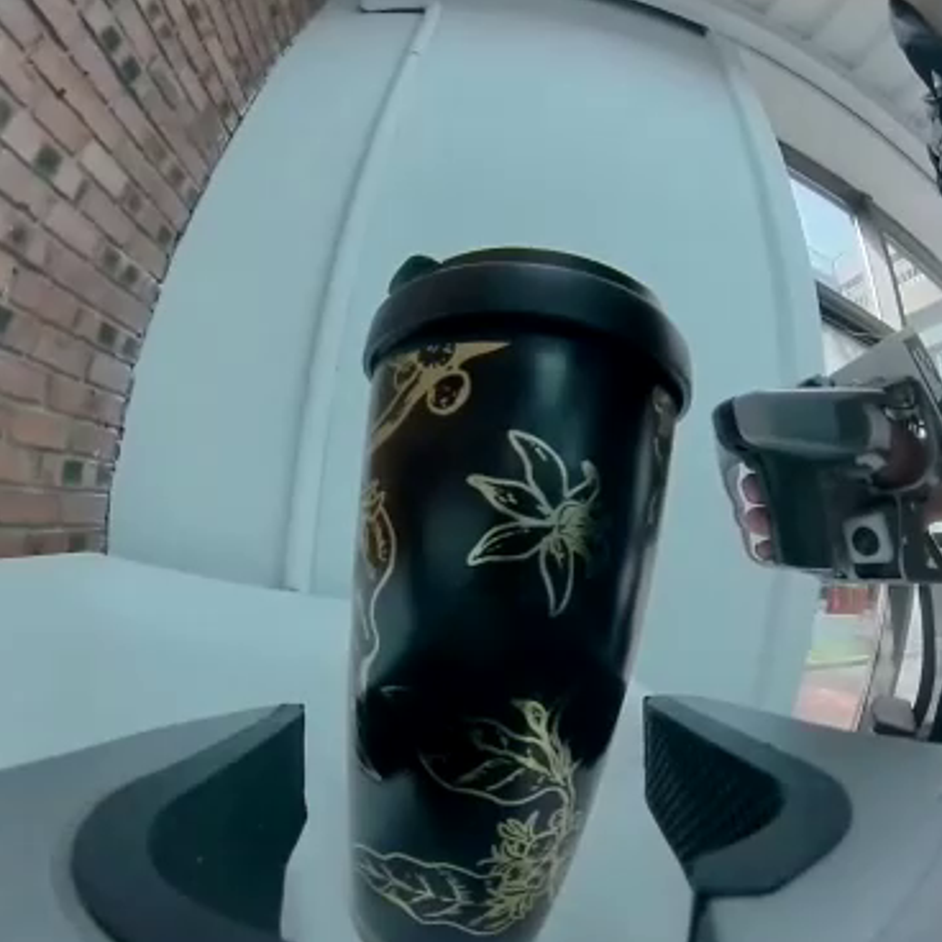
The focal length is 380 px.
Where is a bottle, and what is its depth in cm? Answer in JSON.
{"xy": [523, 613], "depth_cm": 6.8}
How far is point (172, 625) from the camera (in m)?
0.319
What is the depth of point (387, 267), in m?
0.598
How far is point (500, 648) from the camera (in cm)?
6.8
